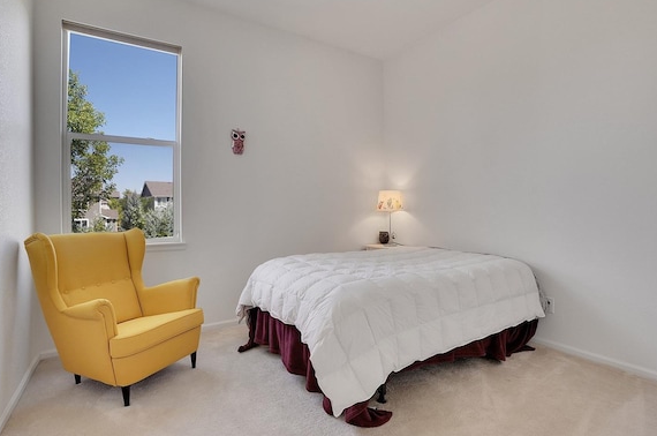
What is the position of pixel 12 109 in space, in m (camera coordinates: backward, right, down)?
(-2.11, -1.87, -0.65)

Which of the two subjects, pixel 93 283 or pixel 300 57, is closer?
pixel 93 283

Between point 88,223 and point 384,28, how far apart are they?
10.9 feet

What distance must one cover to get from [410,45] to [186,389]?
4.01 metres

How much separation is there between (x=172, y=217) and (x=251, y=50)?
1.82 metres

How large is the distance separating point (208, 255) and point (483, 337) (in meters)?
2.40

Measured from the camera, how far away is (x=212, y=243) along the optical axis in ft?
10.9

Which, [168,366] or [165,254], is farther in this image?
[165,254]

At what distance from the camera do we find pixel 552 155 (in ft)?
9.22

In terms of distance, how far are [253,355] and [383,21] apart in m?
3.32

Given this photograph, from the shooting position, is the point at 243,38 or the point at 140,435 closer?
the point at 140,435

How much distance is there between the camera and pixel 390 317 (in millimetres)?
1968

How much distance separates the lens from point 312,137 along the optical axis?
394cm

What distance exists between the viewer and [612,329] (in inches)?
98.8

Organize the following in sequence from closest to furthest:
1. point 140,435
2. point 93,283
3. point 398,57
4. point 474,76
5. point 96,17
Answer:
point 140,435
point 93,283
point 96,17
point 474,76
point 398,57

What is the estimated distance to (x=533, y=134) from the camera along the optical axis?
2.95 metres

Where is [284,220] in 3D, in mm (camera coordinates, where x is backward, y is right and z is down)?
(-3752, -467, 28)

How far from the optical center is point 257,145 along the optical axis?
3569 mm

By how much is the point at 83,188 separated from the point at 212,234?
1074 millimetres

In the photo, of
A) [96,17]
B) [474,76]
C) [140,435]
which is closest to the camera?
[140,435]

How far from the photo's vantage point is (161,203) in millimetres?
3175

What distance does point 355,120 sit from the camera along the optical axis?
4272mm

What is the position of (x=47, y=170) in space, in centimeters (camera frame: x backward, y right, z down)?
(-267, -210, -36)
